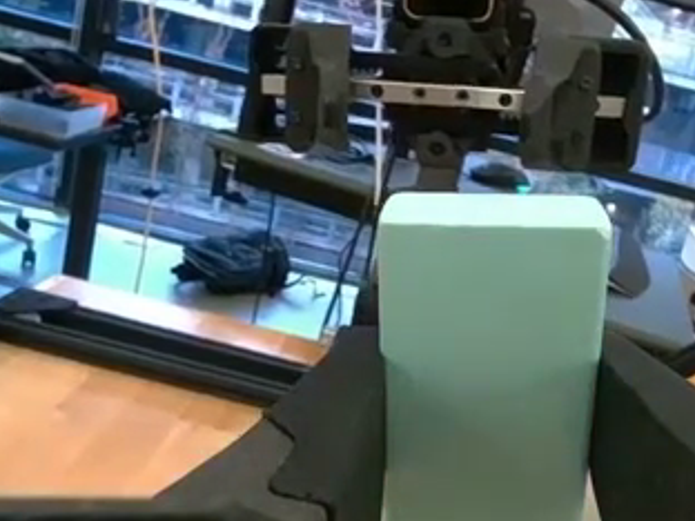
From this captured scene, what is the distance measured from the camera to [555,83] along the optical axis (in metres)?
0.320

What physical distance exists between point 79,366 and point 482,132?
504 mm

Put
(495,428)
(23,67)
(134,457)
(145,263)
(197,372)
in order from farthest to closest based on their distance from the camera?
(145,263)
(23,67)
(197,372)
(134,457)
(495,428)

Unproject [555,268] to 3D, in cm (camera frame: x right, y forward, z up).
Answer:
(2.7, 9.0, -0.1)

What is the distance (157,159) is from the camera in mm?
3459

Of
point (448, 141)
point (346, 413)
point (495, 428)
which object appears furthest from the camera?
point (448, 141)

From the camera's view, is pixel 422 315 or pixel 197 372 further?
pixel 197 372

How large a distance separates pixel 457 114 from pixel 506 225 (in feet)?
0.886

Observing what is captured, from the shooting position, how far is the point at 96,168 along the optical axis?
229.8 cm

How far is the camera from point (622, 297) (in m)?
1.090

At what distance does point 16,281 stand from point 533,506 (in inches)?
125.26

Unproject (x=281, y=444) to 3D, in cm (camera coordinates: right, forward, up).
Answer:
(-0.6, 7.1, -1.8)

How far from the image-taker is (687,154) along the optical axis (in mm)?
3308

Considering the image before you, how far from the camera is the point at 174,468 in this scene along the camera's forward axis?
590 mm

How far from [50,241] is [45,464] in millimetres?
2928

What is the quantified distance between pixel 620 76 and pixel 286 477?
32.1 cm

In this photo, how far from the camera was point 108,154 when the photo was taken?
2.314 metres

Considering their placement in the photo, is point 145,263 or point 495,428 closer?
point 495,428

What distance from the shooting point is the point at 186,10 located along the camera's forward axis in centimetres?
342.1

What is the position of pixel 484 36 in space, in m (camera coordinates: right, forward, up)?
(0.068, 0.347, 0.111)

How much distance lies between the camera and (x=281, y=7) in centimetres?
114.1

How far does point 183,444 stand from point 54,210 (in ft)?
10.262
